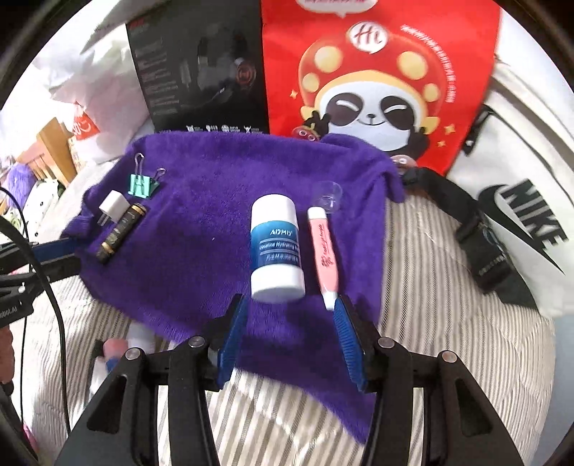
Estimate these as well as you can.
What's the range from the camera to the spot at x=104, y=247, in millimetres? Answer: Approximately 172 millimetres.
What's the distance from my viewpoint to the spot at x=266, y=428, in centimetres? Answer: About 11.1 centimetres from the camera.
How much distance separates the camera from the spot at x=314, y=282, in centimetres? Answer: Looks like 16.4 centimetres.
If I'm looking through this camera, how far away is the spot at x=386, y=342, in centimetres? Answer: The depth is 7.4 centimetres.
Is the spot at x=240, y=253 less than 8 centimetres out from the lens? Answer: No
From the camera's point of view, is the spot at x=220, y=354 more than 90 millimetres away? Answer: No
